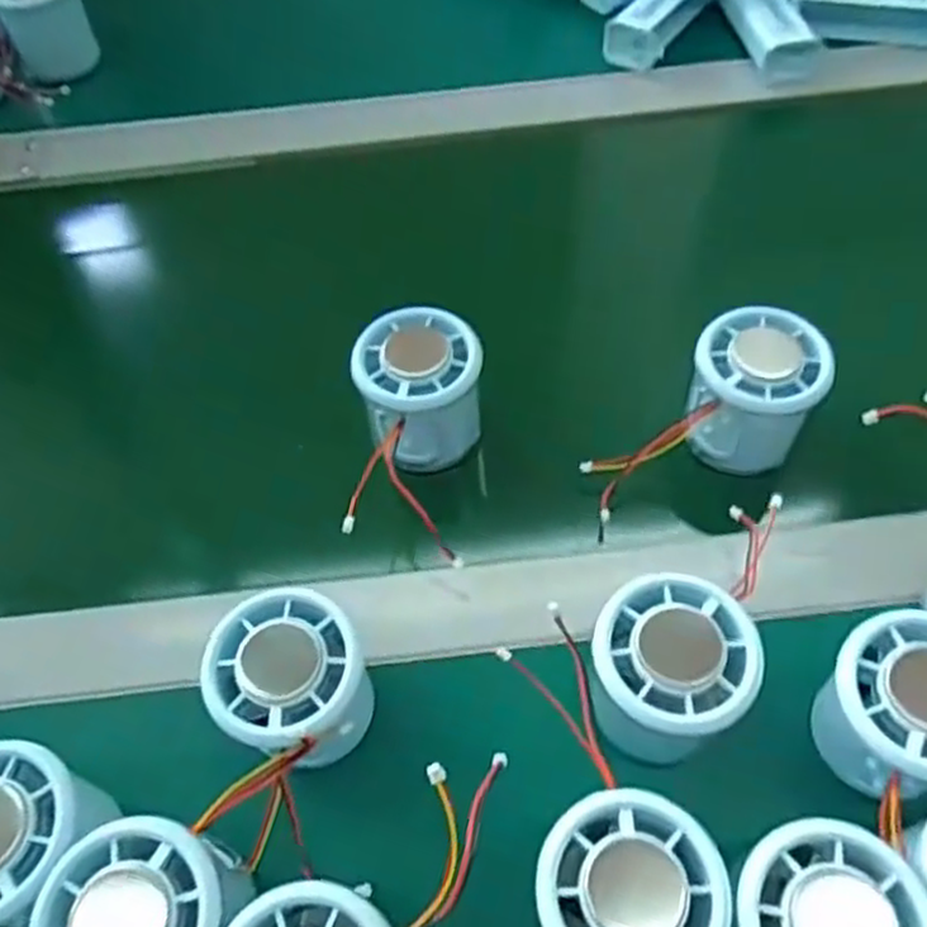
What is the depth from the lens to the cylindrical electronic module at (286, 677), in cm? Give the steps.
Edges: (298, 587), (299, 767)
True size parallel to the image plane ≈ 6.8 cm
Apparent size = √((299 − 298)² + (767 − 587)²) = 180 px
Focal length ≈ 850 px
Depth = focal length × true size / apparent size = 850 × 6.8 / 180 = 32.1 cm
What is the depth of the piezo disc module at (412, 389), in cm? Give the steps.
Edges: (417, 306), (417, 473)
True size parallel to the image plane ≈ 7.7 cm
Apparent size = 473 − 306 = 167 px
Depth = focal length × true size / apparent size = 850 × 7.7 / 167 = 39.2 cm
